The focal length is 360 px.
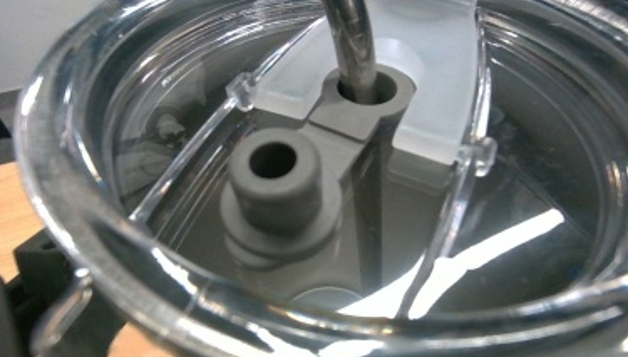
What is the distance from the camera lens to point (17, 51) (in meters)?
1.376

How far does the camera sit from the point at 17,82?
4.797 ft

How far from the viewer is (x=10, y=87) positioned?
4.806 feet

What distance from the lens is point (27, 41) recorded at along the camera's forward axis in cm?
136.7

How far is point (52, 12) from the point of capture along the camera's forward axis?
4.390ft

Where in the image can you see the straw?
(349, 36)

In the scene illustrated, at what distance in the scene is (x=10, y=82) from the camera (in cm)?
145.2

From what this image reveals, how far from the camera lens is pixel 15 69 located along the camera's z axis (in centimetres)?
142.3

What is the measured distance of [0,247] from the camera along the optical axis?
12.67 inches
